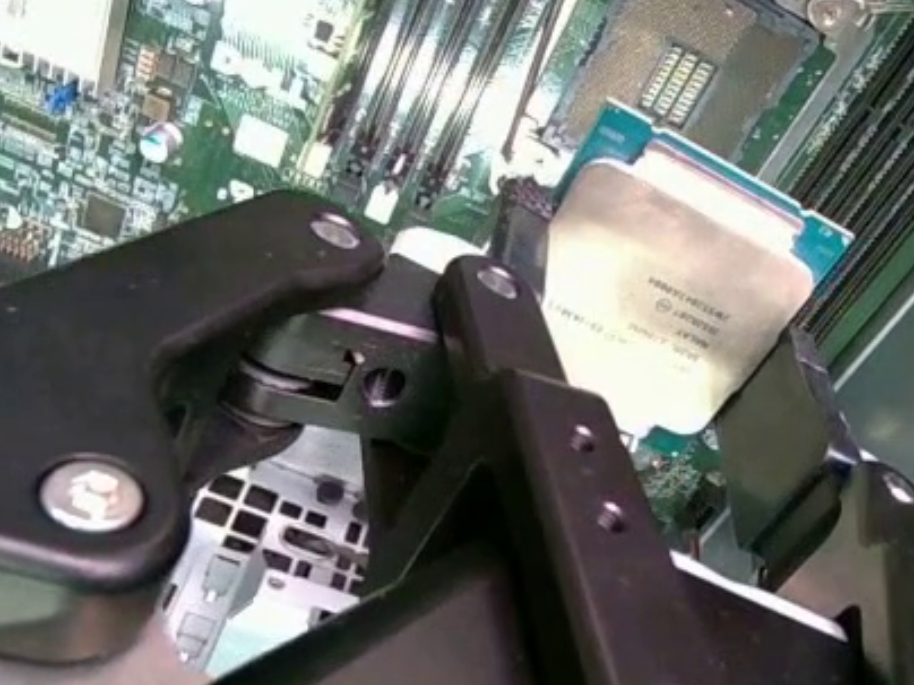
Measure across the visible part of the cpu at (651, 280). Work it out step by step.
True span ≈ 4.2 cm
Endpoints: (553, 224), (769, 348)
Span in the image = √((769 - 553)² + (348 - 224)²) = 249 px
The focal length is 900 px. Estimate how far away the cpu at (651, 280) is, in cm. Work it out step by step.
Depth = focal length × true span / span in the image = 900 × 4.2 / 249 = 15.2 cm
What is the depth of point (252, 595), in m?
0.24
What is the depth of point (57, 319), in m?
0.07
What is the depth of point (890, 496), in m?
0.12
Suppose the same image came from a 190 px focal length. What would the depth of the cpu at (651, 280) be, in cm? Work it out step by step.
Depth = focal length × true span / span in the image = 190 × 4.2 / 249 = 3.2 cm
